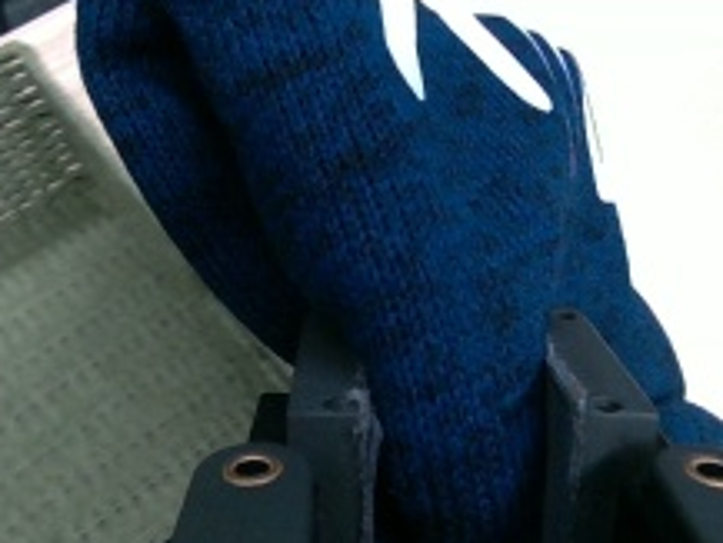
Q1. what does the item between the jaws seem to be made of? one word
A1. Fabric

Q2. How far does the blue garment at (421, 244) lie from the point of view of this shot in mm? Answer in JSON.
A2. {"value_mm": 87}

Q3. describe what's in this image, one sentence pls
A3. A dark gripper has its two jaws on either side of a blue knit item with white markings, with a greenish-grey woven-textured object on the left and a bright white area on the right.

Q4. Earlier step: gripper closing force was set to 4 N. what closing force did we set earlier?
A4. The gripper closing force was set to 4 N.

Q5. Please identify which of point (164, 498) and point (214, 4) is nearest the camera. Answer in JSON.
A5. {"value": "point (214, 4)"}

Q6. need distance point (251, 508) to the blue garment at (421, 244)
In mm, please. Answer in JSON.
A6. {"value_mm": 38}

